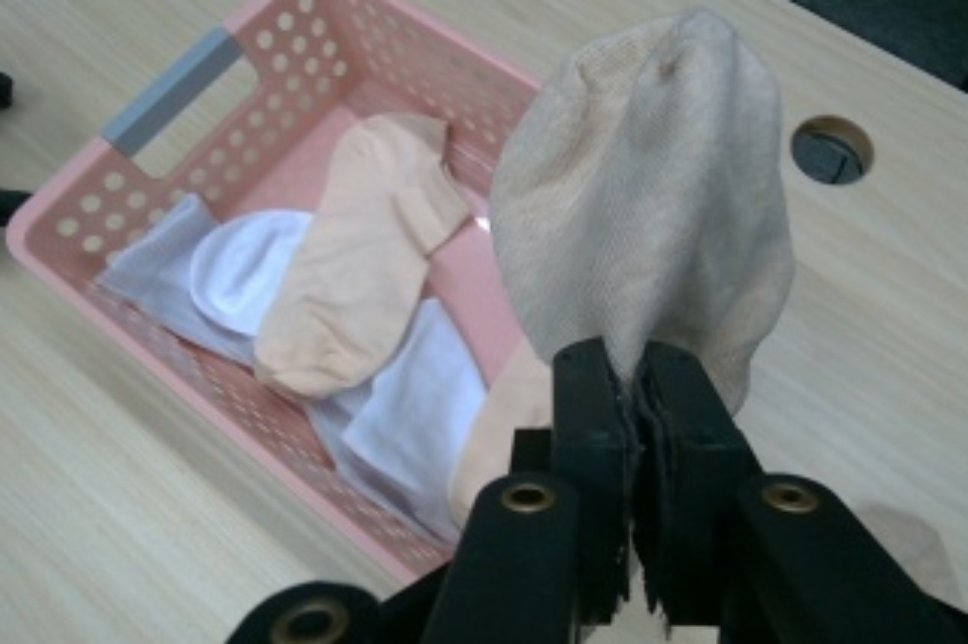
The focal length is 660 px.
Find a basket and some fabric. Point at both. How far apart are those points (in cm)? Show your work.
Basket: pixel (352, 58), depth ≈ 39.1 cm
Fabric: pixel (243, 252), depth ≈ 36.0 cm
Difference in the image plane ≈ 13.0 cm
Depth difference = 39.1 - 36.0 = 3.1 cm
Total distance = sqrt(difference in the image plane^2 + depth difference^2) = sqrt(13.0^2 + 3.1^2) = 13.4 cm
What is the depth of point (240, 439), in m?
0.26
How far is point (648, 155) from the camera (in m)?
0.10
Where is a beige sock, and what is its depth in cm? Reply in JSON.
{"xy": [394, 210], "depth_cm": 37.2}
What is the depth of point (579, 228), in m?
0.12
